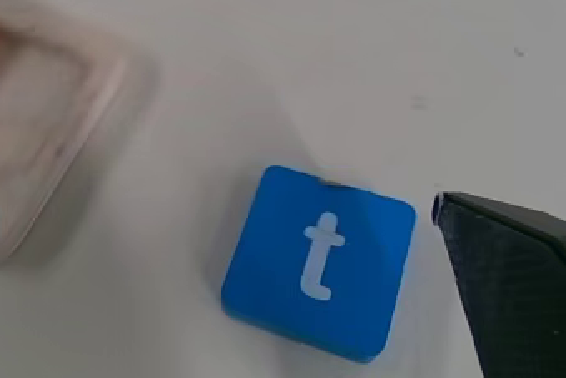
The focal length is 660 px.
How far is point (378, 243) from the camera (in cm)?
13.2
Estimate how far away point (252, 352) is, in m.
0.13
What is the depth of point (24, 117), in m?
0.16
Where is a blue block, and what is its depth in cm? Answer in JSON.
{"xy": [318, 260], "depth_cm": 13.1}
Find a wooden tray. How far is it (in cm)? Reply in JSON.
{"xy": [0, 139], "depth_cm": 15.5}
